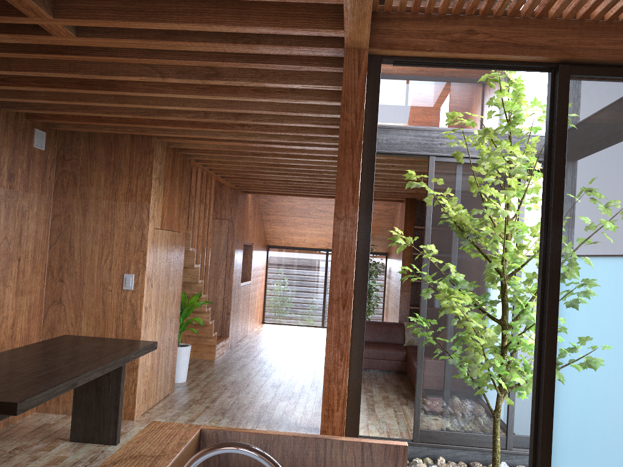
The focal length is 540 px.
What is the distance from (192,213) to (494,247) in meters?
3.38

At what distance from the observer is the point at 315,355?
766 centimetres

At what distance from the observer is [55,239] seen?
174 inches

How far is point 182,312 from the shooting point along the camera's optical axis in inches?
222

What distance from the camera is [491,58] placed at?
2264 millimetres

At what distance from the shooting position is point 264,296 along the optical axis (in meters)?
10.7

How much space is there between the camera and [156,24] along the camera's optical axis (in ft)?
7.01

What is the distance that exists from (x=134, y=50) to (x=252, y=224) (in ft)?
21.0

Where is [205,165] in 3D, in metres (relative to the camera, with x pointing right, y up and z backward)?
(-1.24, 0.77, -5.85)

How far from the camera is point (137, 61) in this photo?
2.59 meters

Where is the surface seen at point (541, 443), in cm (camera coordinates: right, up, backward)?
(89, -83, -217)

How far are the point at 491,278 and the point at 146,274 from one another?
2.70m

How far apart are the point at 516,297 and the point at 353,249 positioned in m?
1.52

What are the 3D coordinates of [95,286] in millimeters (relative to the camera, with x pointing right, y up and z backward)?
(-1829, -403, -4394)

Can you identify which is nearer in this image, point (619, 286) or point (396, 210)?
point (619, 286)

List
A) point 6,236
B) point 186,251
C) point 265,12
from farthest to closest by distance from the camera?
point 186,251 > point 6,236 > point 265,12

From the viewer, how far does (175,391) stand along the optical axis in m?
5.27

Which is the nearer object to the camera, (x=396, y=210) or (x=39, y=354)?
(x=39, y=354)

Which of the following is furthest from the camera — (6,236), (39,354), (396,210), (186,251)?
(396,210)

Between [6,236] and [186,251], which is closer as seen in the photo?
[6,236]

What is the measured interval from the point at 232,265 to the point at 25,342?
145 inches

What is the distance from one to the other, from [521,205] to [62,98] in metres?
2.93

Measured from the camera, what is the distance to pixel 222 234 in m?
7.74
